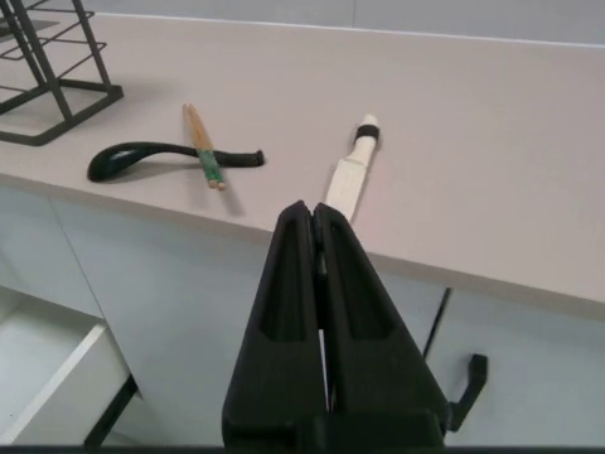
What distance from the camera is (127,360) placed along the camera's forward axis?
0.601m

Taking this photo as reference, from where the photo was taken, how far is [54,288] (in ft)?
1.729

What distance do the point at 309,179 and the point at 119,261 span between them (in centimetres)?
22.9

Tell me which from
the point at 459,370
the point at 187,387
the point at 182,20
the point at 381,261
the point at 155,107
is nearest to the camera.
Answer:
the point at 381,261

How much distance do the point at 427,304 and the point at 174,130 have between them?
32.3cm

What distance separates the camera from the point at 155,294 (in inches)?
17.85

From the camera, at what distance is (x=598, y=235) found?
1.073 feet

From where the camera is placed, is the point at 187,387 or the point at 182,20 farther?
the point at 182,20

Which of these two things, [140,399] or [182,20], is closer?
[140,399]

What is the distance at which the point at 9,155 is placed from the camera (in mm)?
410

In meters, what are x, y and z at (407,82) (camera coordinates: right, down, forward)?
(0.143, -0.199, 0.569)

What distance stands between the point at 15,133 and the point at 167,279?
0.244 m

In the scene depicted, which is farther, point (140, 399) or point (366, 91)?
point (140, 399)

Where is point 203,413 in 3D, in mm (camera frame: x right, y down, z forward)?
(-160, 298, 641)

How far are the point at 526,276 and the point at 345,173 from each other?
6.46 inches

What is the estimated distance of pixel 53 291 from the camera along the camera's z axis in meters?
0.533

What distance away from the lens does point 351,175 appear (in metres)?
0.367

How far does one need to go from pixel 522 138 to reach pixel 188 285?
0.391m

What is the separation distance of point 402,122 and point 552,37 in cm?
44.4

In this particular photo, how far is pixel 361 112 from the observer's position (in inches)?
19.36

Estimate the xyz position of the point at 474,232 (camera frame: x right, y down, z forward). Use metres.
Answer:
(0.133, 0.005, 0.325)

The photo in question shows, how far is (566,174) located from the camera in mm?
393

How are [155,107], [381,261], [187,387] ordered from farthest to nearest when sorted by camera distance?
[187,387]
[155,107]
[381,261]
